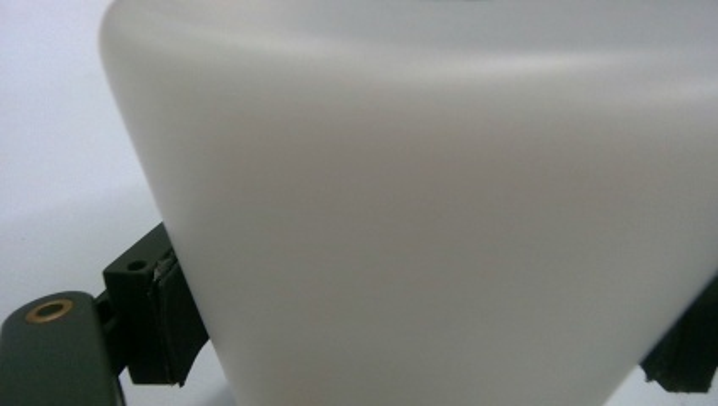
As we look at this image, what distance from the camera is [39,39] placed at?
22.3 centimetres

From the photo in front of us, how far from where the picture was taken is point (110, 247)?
14.8 cm

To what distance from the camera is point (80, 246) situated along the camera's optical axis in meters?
0.14

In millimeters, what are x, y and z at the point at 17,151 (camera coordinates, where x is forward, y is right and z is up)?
(165, -155, 24)

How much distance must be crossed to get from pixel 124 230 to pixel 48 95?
0.10 m

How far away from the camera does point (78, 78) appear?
0.689 ft

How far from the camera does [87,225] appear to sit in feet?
0.50

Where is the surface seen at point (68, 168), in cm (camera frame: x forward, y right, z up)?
(16.8, -13.4, 1.6)

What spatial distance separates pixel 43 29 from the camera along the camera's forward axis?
0.758 ft

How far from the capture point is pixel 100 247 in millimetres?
147

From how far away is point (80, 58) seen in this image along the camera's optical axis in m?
0.22

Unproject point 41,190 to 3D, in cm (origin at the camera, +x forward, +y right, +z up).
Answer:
(15.6, -13.6, 0.6)

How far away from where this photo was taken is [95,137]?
0.606 feet
